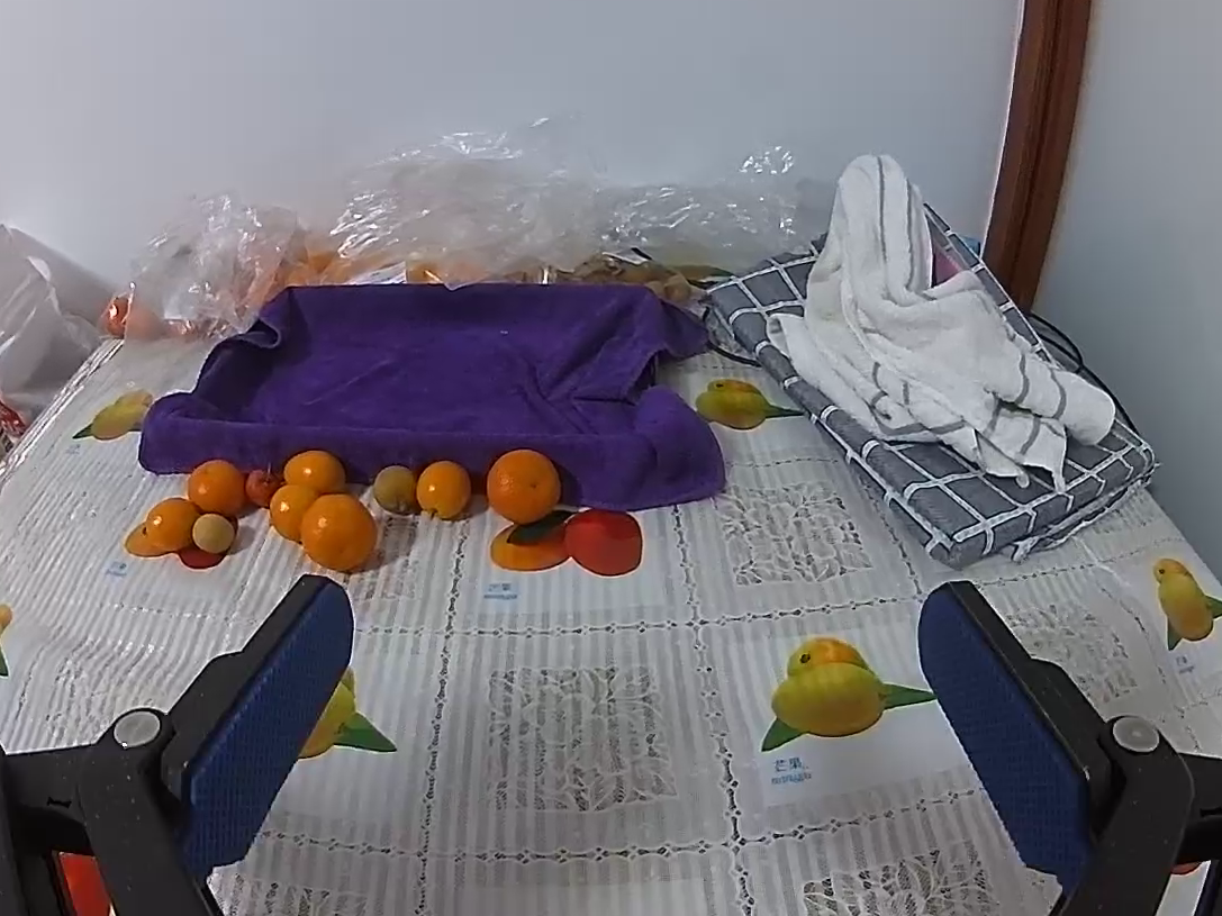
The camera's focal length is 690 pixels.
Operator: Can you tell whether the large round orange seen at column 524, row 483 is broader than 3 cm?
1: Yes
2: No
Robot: 1: Yes
